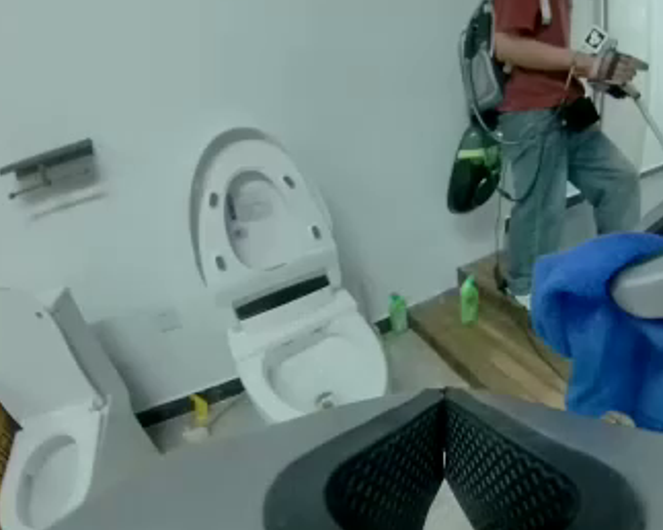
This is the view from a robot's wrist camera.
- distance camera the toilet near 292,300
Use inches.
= 40.7
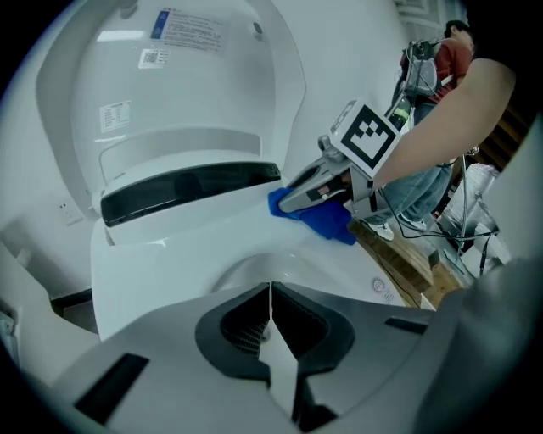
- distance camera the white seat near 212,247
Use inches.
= 6.4
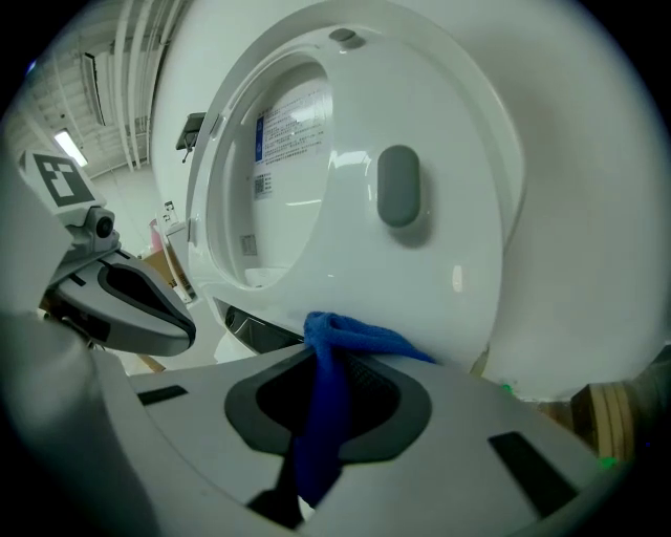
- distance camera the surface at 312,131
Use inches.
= 6.4
